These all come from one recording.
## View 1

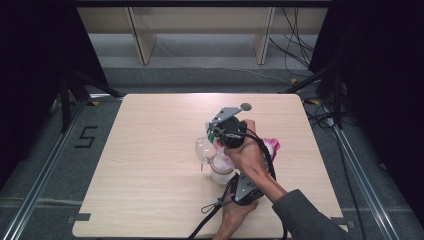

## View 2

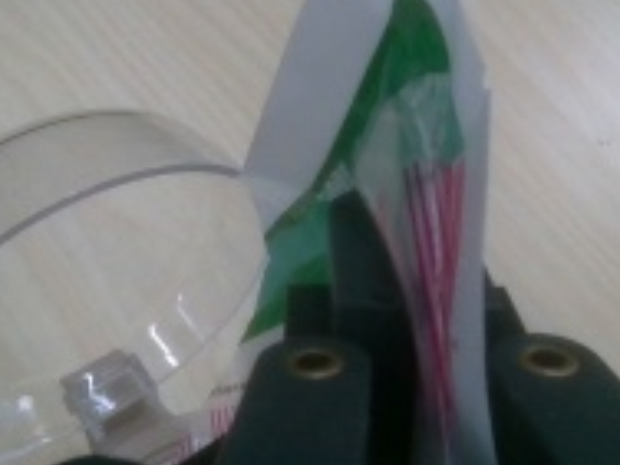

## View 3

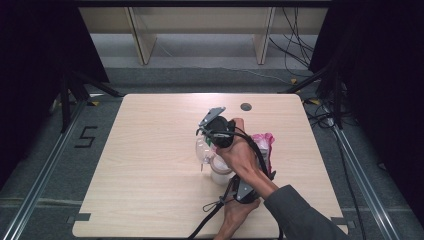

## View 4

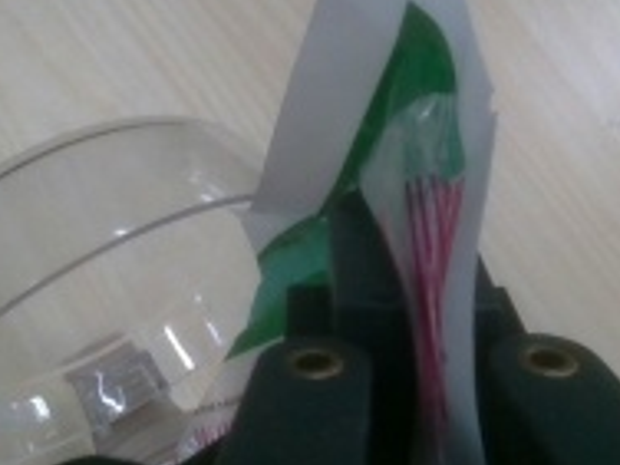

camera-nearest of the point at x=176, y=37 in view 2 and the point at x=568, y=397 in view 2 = point at x=568, y=397 in view 2
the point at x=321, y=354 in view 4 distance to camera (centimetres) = 7.6
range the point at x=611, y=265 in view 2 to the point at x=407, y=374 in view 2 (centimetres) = 29.0
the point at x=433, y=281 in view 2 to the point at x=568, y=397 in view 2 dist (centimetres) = 1.9
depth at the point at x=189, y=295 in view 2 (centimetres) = 16.7
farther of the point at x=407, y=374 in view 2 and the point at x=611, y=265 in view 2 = point at x=611, y=265 in view 2
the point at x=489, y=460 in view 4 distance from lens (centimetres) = 7.2
